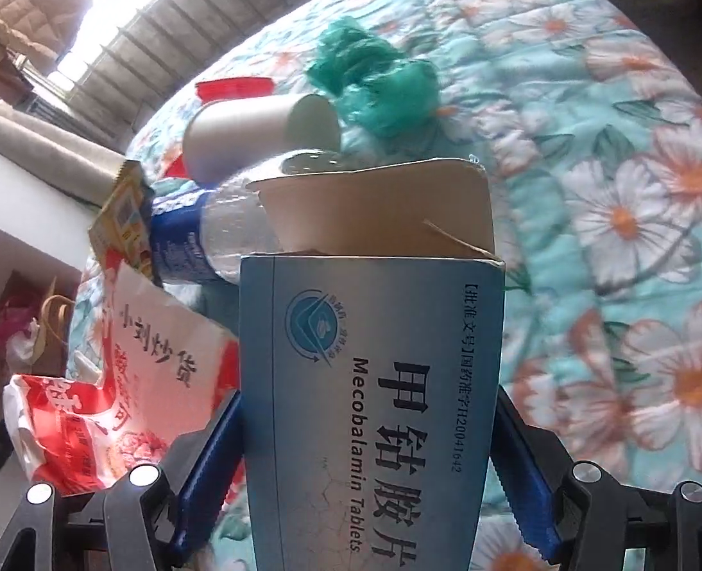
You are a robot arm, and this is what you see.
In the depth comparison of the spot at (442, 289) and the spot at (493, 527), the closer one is the spot at (442, 289).
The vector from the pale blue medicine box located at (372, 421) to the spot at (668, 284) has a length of 14 cm.
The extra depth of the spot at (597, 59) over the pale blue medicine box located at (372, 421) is 9 cm.
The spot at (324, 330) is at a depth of 9 cm.
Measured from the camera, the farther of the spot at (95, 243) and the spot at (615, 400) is the spot at (95, 243).
